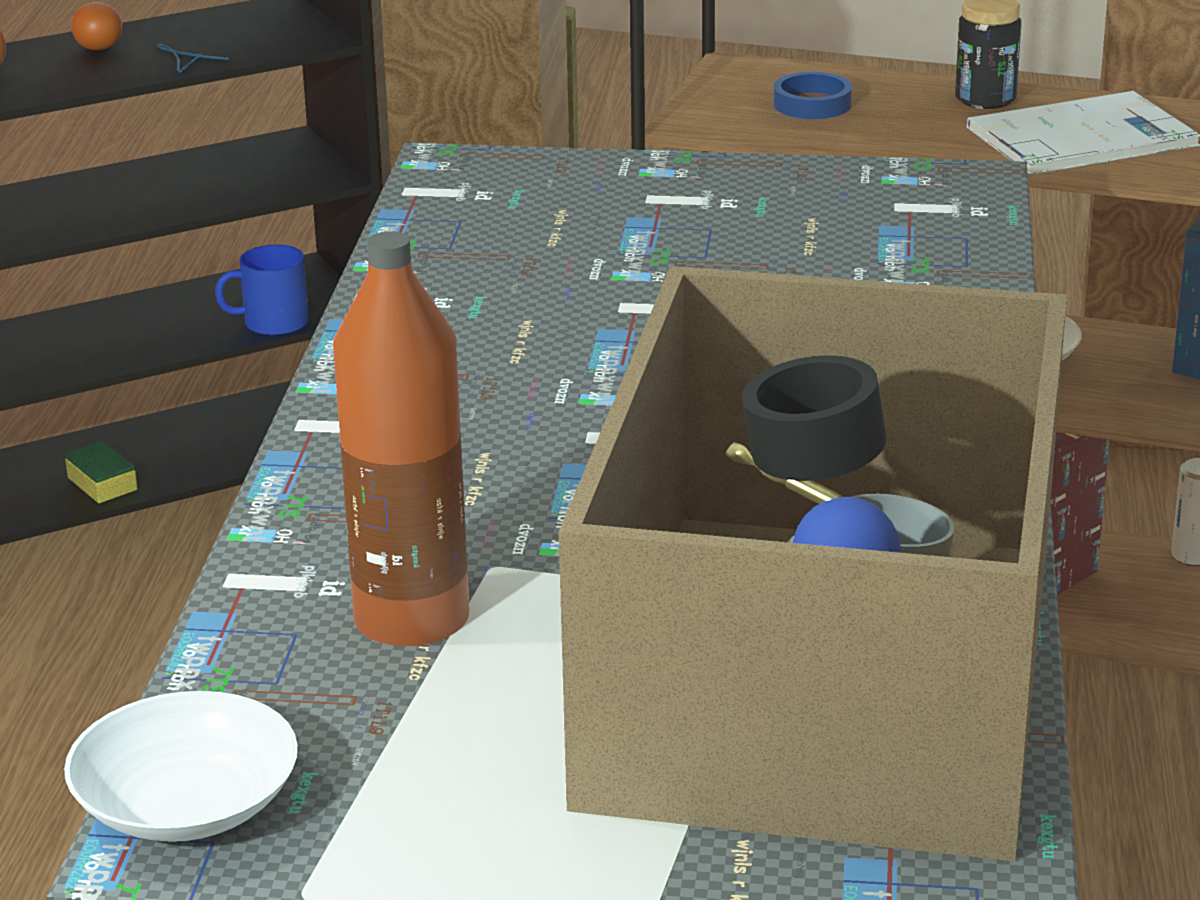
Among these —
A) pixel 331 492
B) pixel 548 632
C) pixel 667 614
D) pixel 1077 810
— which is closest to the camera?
pixel 667 614

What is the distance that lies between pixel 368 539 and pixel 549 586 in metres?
0.172

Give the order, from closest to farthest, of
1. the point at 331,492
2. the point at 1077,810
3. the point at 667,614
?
the point at 667,614 → the point at 331,492 → the point at 1077,810

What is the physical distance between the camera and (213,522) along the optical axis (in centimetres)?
345.5

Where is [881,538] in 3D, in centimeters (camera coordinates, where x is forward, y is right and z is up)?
(171.3, 18.7, -5.9)

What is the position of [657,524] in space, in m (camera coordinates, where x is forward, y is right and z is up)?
(1.936, 0.043, -0.056)

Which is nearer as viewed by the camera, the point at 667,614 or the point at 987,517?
the point at 667,614

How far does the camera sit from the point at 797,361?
1.857 m

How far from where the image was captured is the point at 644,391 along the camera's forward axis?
182.9 cm

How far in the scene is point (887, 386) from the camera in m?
1.969

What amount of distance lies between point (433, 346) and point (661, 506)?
242mm

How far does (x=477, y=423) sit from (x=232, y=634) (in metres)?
0.367

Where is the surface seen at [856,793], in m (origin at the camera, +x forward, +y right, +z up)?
(1.681, 0.168, -0.224)

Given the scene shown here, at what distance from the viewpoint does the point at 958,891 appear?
1657 mm

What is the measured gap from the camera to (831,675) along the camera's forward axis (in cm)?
164.0

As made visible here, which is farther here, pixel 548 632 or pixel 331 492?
pixel 331 492

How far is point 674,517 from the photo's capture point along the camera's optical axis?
6.613 ft

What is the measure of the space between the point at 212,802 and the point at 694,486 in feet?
1.637

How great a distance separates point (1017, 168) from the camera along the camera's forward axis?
268.1cm

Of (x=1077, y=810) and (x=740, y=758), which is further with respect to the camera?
(x=1077, y=810)

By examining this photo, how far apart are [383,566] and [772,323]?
13.82 inches

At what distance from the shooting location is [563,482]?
2125 millimetres

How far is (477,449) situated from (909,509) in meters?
0.456
